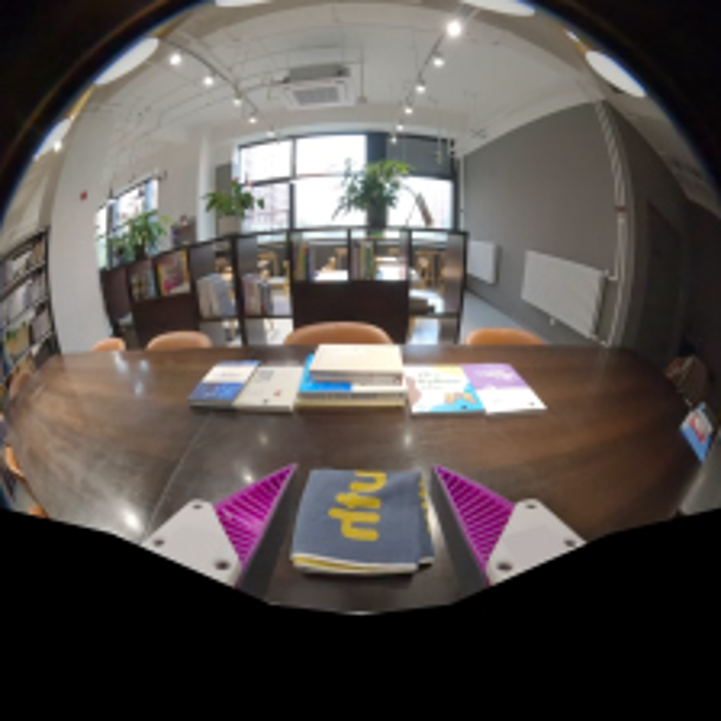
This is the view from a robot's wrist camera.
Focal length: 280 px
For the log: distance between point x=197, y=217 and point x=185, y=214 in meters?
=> 0.40 metres
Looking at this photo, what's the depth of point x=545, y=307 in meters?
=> 2.82 metres
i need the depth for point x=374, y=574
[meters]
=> 0.29 metres
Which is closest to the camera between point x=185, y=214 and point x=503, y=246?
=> point x=503, y=246
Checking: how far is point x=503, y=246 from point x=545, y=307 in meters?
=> 1.55 metres
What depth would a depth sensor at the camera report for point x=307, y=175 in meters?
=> 4.99 metres
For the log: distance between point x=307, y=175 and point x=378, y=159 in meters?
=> 1.54 metres
